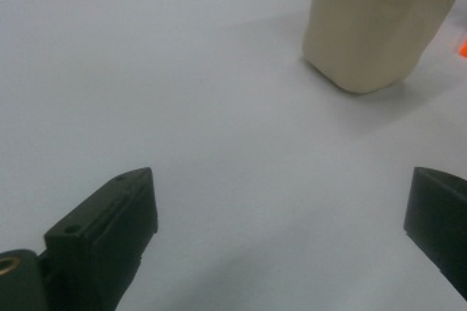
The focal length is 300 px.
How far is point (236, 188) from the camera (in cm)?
16.9
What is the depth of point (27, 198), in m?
0.149
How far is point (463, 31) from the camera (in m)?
0.359
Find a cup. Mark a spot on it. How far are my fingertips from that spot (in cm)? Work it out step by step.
Where the fingertips would meet: at (278, 179), depth ≈ 11.2 cm
Cup: at (371, 41), depth ≈ 20.2 cm
Forward = object depth − fingertip depth = 20.2 − 11.2 = 9.0 cm
Right of the fingertips ≈ 7.3 cm
Down from the fingertips ≈ -9.0 cm
Distance = √(forward² + right² + down²) = √(9.0² + 7.3² + (-9.0)²) = 14.7 cm
